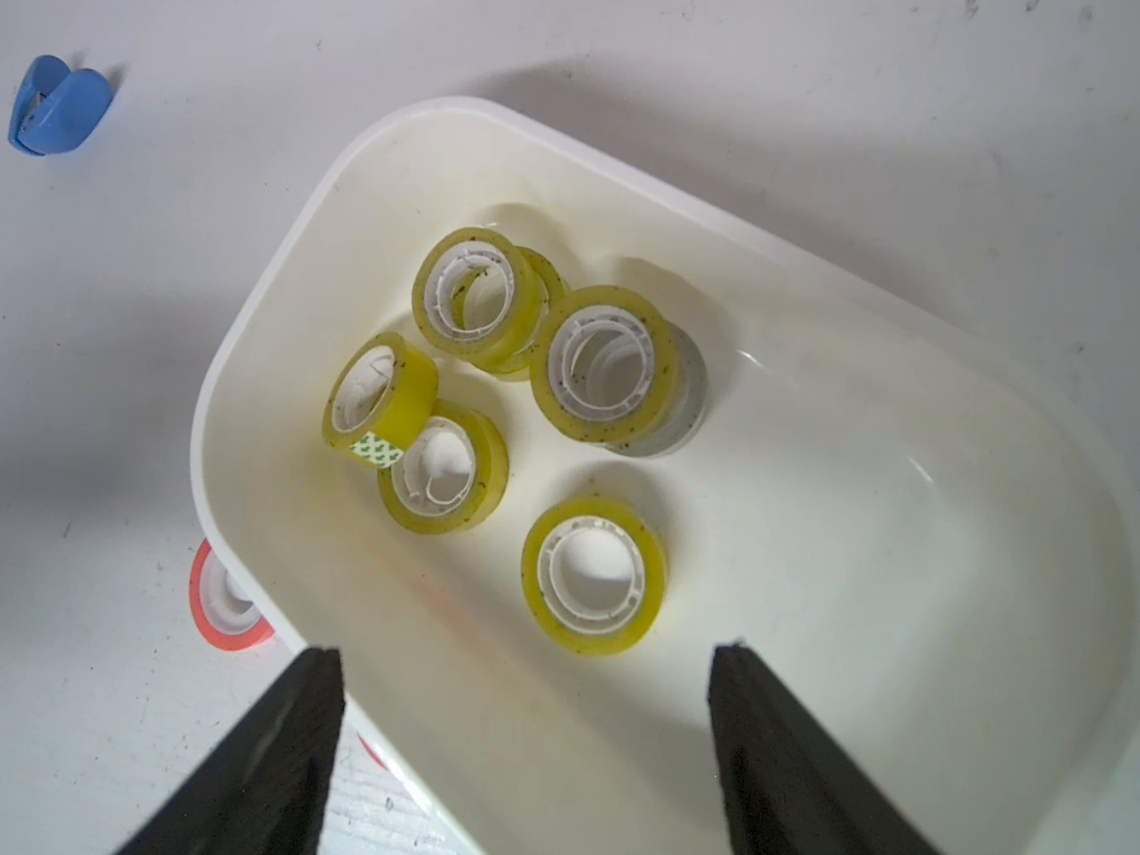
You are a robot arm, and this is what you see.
**Would you mind estimating how wide the tape roll at [595, 557] is, in inches? Answer in a sentence.**
The physical width of the tape roll at [595, 557] comes out to 1.9 inches.

**How far does the tape roll at [595, 557] lie from the point of view of this shot, in inches? Answer in a sentence.**
The tape roll at [595, 557] has a depth from the camera of 8.3 inches.

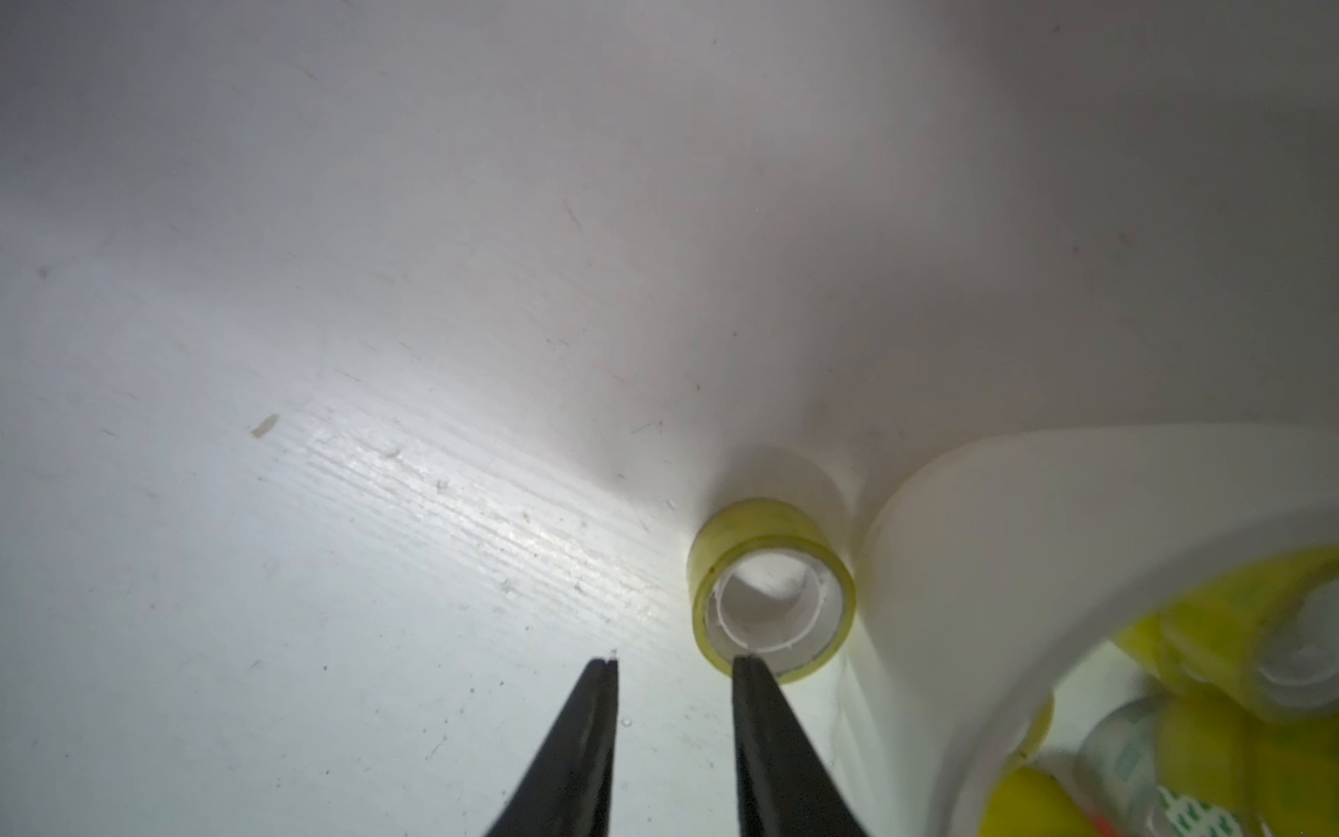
**Would you mind estimating how wide the tape at [769, 582] is, in inches? Answer in a sentence.**
The physical width of the tape at [769, 582] comes out to 1.6 inches.

**How far does the tape at [769, 582] lie from the point of view of this shot, in inches? Answer in a sentence.**
The tape at [769, 582] has a depth from the camera of 5.3 inches.

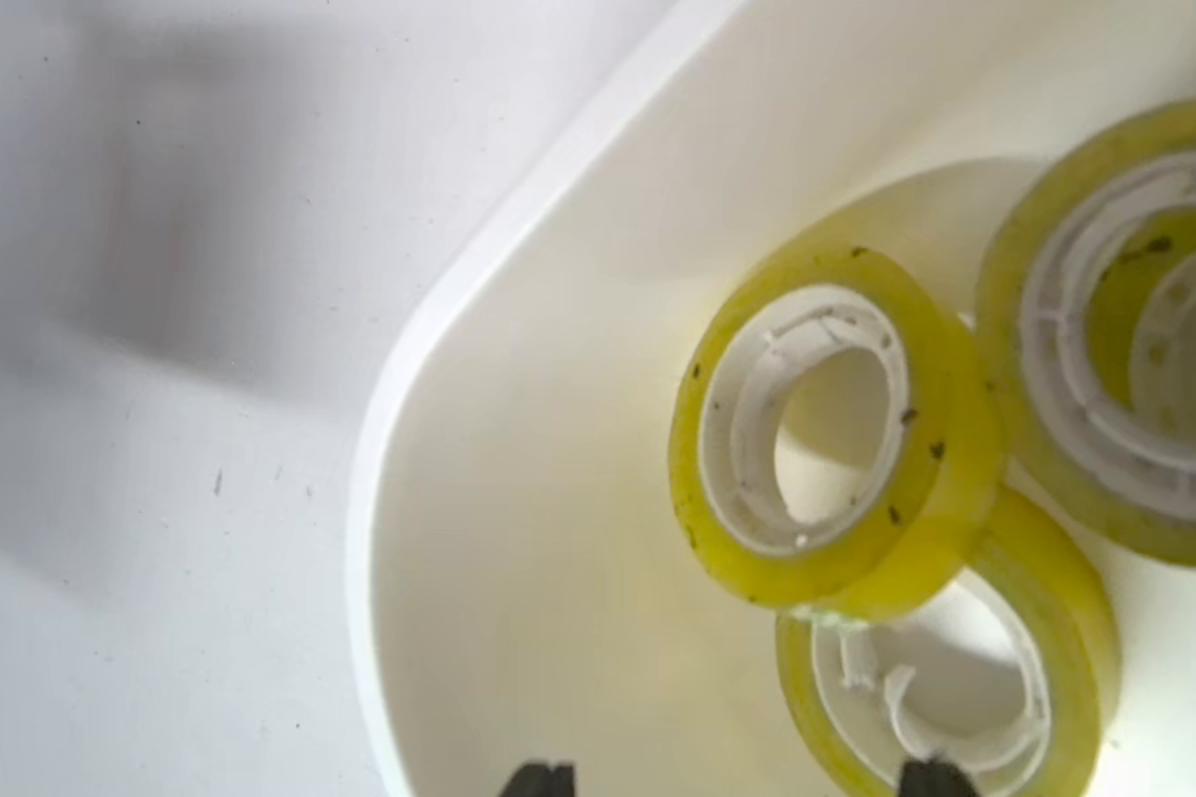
**How far does the tape at [870, 561] lie from the point of view of this shot, in inches? Answer in a sentence.**
The tape at [870, 561] has a depth from the camera of 4.4 inches.

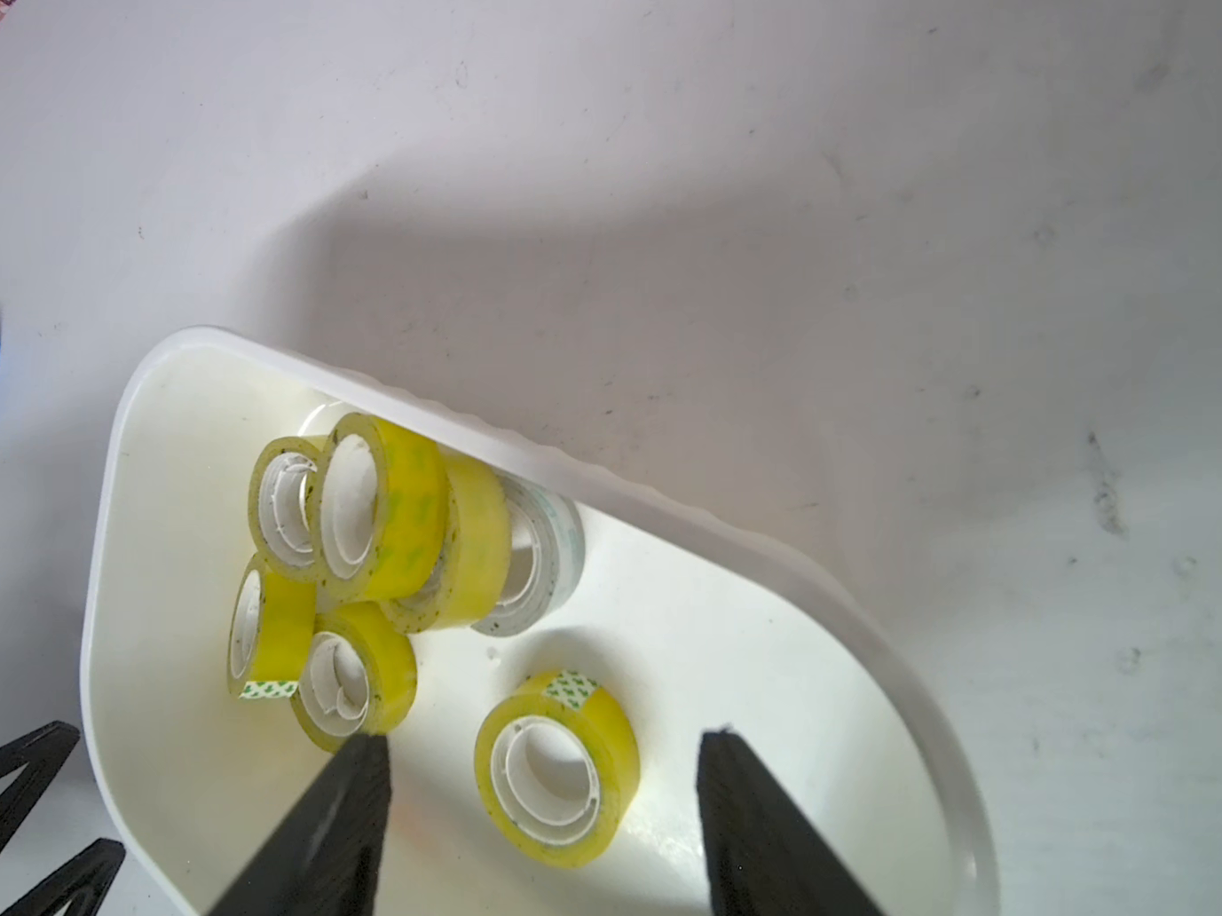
**How far does the roll at [555, 740] lie from the point of view of this shot, in inches? Answer in a sentence.**
The roll at [555, 740] has a depth from the camera of 7.3 inches.

